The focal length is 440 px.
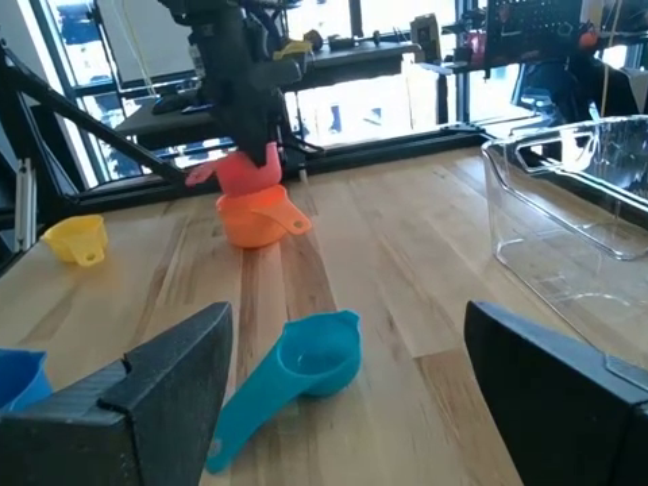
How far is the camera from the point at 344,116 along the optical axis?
120.66 inches

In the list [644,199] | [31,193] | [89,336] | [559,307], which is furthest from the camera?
[31,193]

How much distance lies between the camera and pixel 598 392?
0.214 feet

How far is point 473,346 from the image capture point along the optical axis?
10.3 cm

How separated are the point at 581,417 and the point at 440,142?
75.3 cm

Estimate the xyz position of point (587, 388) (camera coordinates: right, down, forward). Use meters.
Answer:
(0.040, 0.022, 0.067)

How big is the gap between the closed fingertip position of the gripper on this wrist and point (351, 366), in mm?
191

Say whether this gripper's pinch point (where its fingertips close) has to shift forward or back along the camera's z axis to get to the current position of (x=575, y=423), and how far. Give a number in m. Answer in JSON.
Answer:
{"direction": "back", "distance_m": 0.039}

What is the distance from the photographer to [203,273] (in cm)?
48.5

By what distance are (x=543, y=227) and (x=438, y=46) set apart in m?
2.612

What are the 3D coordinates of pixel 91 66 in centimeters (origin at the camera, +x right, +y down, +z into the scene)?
(-179.6, -135.6, 330.3)

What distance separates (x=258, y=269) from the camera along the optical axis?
1.560ft

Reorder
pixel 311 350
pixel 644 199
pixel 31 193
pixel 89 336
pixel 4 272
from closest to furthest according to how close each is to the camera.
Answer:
pixel 311 350
pixel 89 336
pixel 644 199
pixel 4 272
pixel 31 193

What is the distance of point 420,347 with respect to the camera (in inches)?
13.17

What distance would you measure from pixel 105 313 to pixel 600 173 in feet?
1.898

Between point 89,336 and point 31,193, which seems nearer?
point 89,336

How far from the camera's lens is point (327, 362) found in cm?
30.5

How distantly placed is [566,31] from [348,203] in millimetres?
2430

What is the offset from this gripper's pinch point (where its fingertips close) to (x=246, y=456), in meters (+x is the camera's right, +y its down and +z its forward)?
(-0.055, 0.113, 0.158)

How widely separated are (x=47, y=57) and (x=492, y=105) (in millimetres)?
3269

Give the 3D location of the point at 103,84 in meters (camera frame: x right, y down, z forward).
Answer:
(-1.728, -1.239, 3.358)

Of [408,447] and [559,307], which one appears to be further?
[559,307]

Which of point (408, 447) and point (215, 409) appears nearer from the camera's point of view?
point (215, 409)

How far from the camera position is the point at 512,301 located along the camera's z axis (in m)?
0.371

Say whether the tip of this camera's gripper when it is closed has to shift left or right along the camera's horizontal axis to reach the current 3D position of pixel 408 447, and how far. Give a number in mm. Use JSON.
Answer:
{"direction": "right", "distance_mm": 42}

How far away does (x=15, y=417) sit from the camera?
0.121 feet
